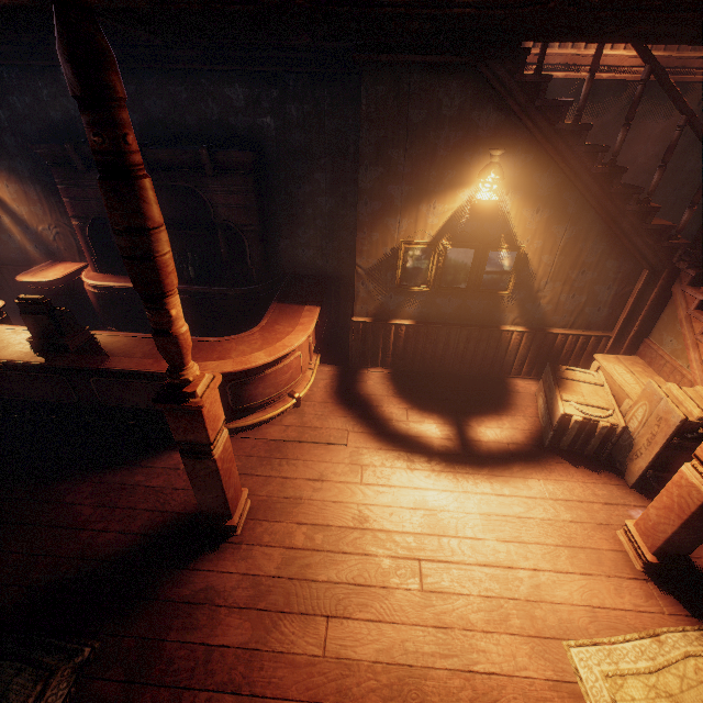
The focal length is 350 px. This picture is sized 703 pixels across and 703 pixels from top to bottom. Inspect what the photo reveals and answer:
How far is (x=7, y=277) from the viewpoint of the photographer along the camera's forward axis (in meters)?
6.59

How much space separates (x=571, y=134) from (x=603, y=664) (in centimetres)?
469

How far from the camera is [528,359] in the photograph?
206 inches

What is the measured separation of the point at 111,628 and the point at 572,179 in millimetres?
5992

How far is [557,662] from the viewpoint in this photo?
259 cm

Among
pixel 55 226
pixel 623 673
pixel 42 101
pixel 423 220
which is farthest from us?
pixel 55 226

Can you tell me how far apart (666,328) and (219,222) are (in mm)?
6381

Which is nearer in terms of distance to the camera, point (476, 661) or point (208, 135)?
point (476, 661)

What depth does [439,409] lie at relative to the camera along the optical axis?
15.8 ft

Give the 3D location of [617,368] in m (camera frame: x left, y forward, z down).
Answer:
(-3.49, 4.60, 0.22)

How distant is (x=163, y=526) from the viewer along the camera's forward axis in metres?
3.36

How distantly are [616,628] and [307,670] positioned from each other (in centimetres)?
243

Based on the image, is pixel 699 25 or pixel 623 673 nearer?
pixel 623 673

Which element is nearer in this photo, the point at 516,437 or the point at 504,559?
the point at 504,559

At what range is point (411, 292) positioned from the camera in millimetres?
4836

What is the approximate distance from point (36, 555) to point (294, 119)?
5.71m

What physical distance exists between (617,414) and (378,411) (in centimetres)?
276

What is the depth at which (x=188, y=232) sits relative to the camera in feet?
17.8

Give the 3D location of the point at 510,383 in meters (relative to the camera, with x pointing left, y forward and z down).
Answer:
(-2.40, 5.32, 0.49)

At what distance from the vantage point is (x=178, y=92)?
4832 mm

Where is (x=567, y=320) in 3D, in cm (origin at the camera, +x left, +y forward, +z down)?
(-300, 488, -43)

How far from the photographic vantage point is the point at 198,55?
4.52m

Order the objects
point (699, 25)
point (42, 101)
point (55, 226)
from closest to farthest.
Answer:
point (699, 25), point (42, 101), point (55, 226)
